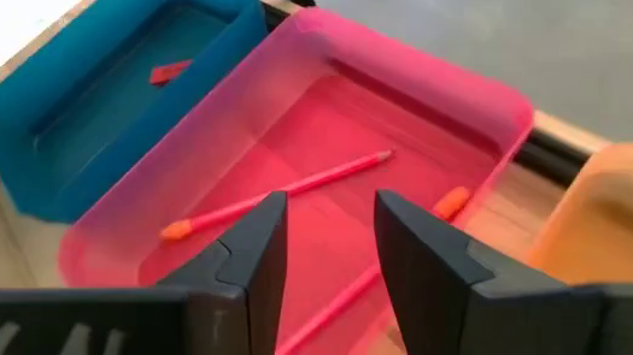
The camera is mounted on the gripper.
Input: In which lateral direction, left or right, does the orange bin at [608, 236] sit relative to the gripper? Reply in plain English.
Output: To bring the tool in line with the orange bin, nudge it right.
Input: Forward distance along the approach axis, fingertips to the orange bin? Reply in plain English.
Output: Measured along the approach axis, the fingertips are short of the orange bin by 3.7 inches.
Input: In the wrist cam view, is the orange bin up or down from where the gripper points, and by how much? Reply in plain English.
Output: Measured in the wrist cam image, the orange bin's vertical distance from the end effector's aim line is 3.0 inches down.
